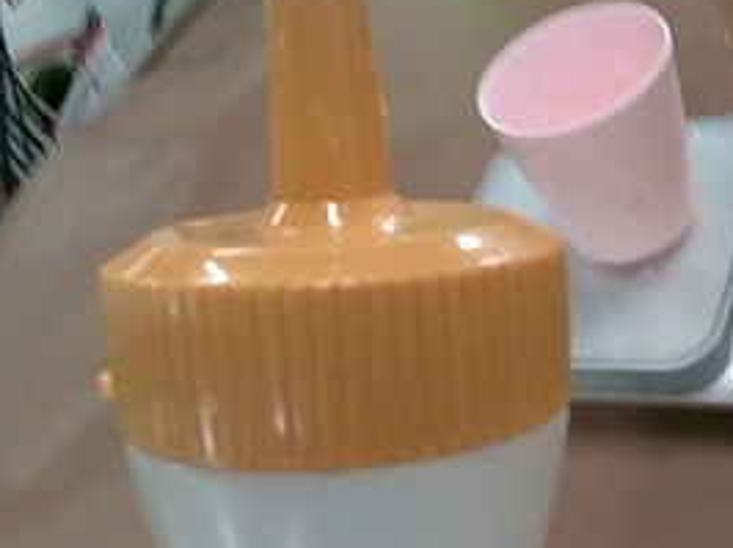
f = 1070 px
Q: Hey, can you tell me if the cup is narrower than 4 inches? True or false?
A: True.
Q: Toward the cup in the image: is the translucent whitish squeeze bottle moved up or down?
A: Up.
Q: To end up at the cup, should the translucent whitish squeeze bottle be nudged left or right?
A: Right.
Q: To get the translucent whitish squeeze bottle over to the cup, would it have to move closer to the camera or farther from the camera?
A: Farther.
